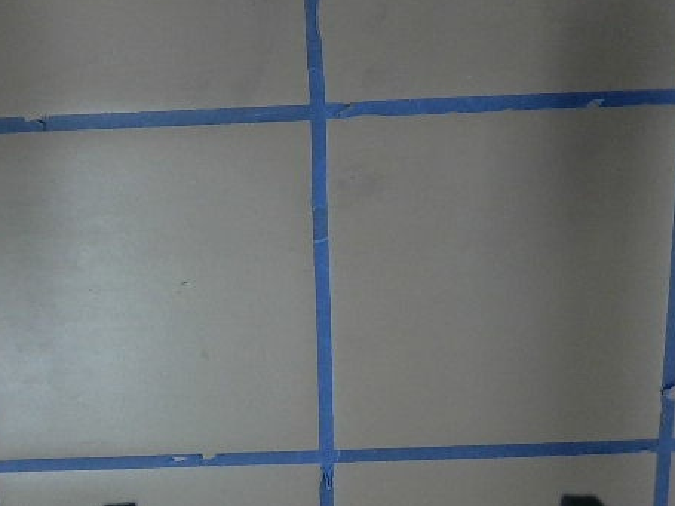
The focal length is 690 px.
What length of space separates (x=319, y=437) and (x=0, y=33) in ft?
1.13

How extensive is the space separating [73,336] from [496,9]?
0.35m

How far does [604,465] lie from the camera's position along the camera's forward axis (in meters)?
0.50

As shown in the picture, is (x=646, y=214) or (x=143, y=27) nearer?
(x=143, y=27)

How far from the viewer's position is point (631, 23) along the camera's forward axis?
450mm

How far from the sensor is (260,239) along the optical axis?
463mm

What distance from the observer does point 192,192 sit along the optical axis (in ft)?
1.49

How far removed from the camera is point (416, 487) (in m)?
0.50

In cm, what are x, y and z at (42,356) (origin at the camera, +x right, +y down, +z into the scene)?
(-20.6, 7.3, 47.0)

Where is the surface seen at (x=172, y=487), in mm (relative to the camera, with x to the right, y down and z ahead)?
(-119, 170, 491)

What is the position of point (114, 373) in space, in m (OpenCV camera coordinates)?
(-0.156, 0.084, 0.474)

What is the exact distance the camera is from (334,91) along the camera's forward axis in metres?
0.45

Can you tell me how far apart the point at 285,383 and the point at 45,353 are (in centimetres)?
16.9

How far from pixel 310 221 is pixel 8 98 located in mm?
213

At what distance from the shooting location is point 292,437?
48.9 centimetres

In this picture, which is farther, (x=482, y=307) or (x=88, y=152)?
(x=482, y=307)

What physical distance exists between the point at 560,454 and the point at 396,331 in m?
0.15

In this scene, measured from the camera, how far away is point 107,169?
45.0 centimetres

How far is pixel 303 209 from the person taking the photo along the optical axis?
461 mm

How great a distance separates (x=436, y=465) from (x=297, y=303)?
156 mm
